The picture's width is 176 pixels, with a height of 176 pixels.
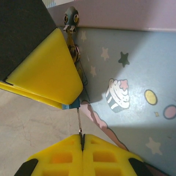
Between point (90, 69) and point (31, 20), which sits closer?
point (31, 20)

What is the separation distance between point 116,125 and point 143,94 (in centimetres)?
2.7

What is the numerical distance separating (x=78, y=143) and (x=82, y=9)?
0.07 m

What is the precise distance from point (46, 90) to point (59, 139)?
15.6 cm

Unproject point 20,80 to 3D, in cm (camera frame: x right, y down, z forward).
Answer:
(-3.2, -0.4, 6.6)

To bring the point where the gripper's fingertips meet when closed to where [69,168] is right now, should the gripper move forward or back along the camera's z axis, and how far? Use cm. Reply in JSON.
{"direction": "back", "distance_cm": 3.4}

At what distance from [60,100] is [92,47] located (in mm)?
36

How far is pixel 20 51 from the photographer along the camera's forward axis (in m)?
0.07

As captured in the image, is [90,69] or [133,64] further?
[90,69]

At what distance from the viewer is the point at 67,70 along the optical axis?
80 mm

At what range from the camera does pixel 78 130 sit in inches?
8.14

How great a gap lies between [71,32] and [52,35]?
0.088 feet

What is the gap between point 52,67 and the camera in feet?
0.24

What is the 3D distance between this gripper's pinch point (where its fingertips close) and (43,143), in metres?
0.15

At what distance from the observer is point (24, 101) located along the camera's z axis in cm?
33.2

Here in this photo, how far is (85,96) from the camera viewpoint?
9.9cm

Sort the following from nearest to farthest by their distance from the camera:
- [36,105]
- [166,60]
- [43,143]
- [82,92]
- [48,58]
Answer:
[166,60] → [48,58] → [82,92] → [43,143] → [36,105]

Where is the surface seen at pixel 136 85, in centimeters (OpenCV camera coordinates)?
(2.1, -0.1, 6.2)

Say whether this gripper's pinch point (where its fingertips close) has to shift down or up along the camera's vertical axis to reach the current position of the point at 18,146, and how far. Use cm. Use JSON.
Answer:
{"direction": "down", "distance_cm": 6.5}

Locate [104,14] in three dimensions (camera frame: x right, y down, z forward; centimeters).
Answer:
(0.8, -3.5, 6.8)

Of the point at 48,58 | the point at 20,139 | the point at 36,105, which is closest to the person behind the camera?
the point at 48,58

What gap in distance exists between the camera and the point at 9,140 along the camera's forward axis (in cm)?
26.3

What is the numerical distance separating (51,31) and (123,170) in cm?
7.0

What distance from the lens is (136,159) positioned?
63 mm

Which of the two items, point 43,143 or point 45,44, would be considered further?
point 43,143

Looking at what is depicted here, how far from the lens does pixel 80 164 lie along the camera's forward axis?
6.0 cm

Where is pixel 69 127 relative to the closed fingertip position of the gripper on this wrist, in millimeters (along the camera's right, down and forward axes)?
(-25, 24, 126)
